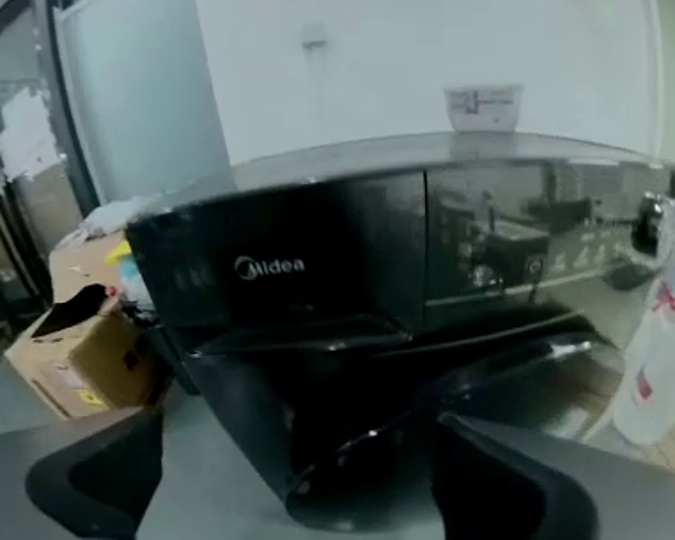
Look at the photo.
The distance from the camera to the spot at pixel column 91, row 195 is 104.0cm.
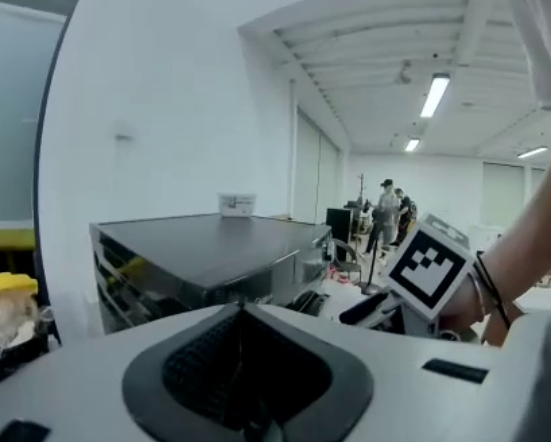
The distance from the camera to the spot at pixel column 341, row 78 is 249.1cm.
